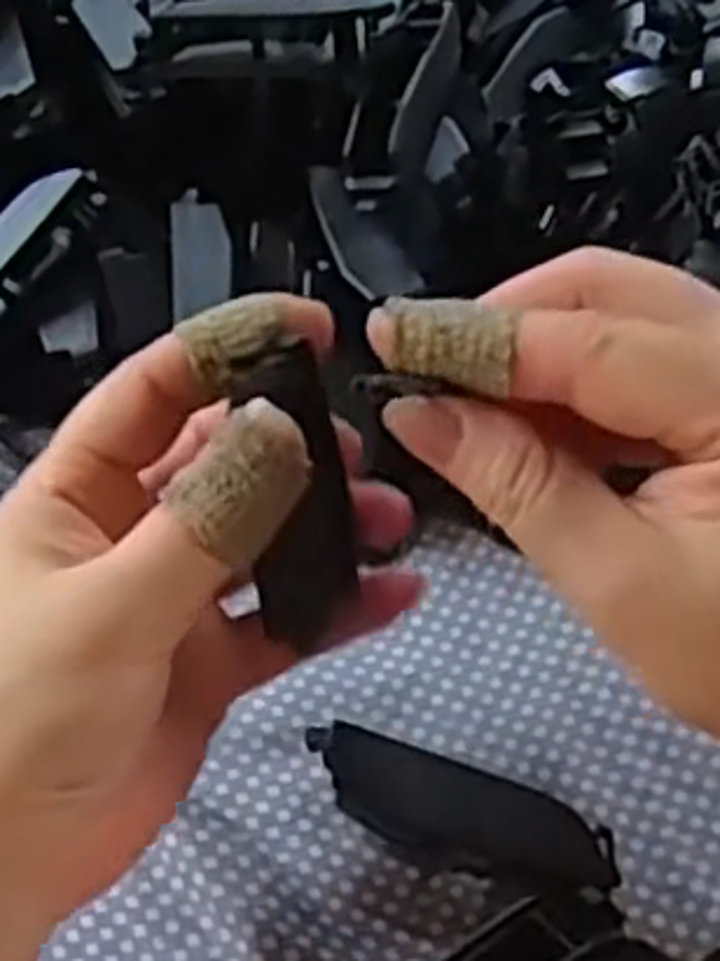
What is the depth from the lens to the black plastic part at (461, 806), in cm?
31.8
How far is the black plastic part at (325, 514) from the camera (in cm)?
28.9
